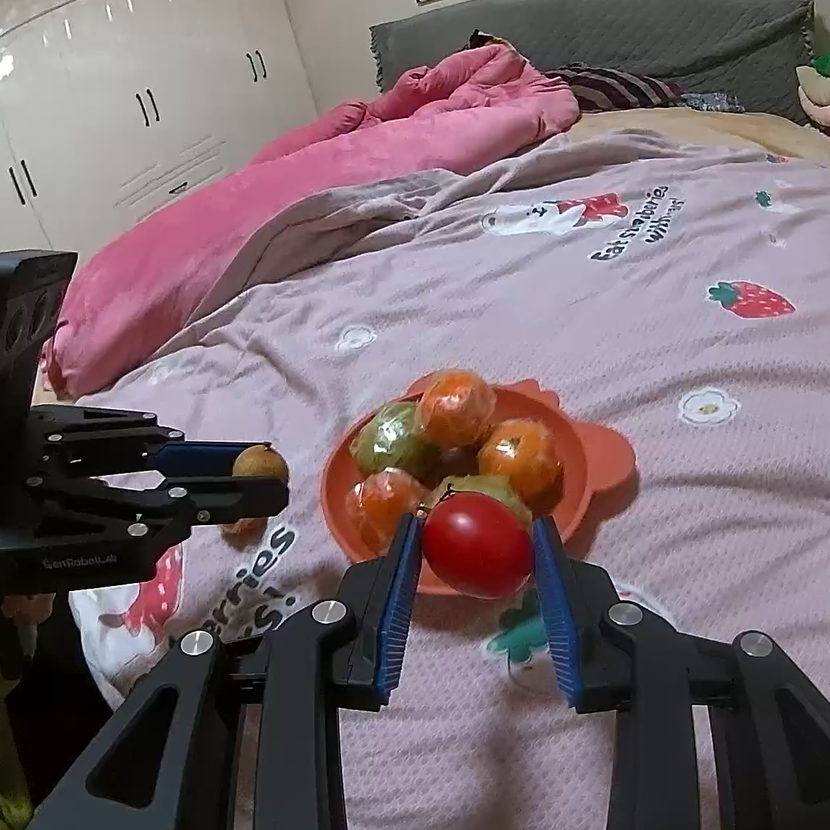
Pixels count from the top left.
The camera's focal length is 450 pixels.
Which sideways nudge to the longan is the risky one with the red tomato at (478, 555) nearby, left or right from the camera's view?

Right

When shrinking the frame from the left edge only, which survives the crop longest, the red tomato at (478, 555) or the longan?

The red tomato

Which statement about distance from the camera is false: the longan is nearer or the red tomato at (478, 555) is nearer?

The longan is nearer

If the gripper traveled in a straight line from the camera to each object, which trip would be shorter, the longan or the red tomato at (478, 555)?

The red tomato

